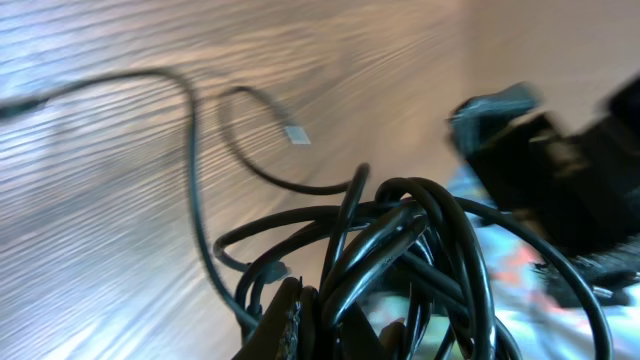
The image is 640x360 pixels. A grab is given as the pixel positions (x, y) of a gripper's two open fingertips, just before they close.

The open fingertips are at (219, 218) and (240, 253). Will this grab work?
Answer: Yes

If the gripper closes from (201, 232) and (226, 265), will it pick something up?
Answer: No

